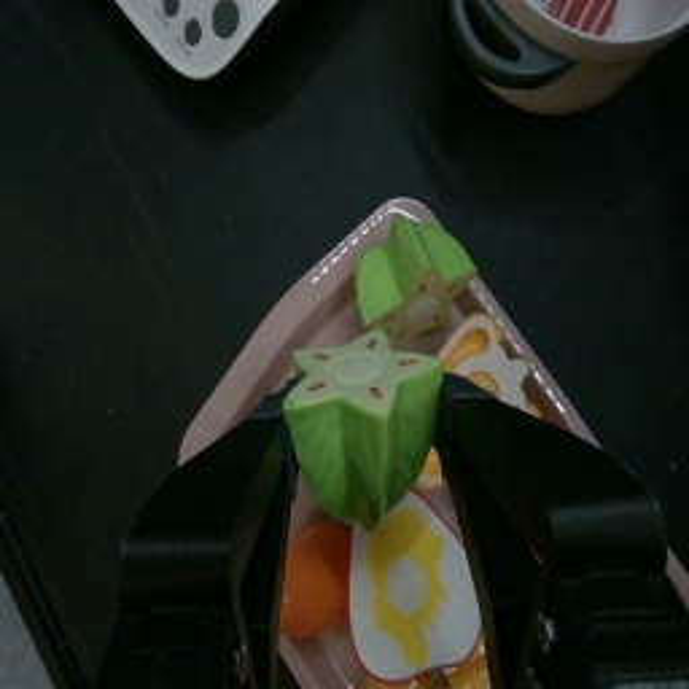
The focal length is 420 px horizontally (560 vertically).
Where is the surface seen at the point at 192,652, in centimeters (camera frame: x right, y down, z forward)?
(-2.5, 3.7, 6.7)

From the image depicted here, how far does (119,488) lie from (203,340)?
62mm

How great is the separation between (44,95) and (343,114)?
15.6cm

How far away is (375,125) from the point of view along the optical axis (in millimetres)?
213

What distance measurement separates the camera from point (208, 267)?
203 mm

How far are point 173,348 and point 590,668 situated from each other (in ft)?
0.60

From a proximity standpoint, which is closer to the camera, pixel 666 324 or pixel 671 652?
pixel 671 652

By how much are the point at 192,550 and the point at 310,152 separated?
6.73 inches

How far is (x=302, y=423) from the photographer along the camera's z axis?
0.364 ft

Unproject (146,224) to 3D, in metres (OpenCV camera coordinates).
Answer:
(-0.098, -0.043, 0.206)

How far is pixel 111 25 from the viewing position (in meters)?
0.22

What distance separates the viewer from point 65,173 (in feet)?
0.69

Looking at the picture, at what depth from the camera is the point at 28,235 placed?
208mm

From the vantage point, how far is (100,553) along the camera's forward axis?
188mm

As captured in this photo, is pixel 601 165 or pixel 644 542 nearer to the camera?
pixel 644 542

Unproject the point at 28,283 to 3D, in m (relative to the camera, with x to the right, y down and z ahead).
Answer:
(-0.156, -0.021, 0.204)

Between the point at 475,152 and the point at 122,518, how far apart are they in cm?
21.1

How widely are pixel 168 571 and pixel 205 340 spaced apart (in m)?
0.14

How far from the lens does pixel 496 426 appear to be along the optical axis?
100 mm

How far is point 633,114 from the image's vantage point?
8.27 inches

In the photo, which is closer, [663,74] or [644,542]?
[644,542]
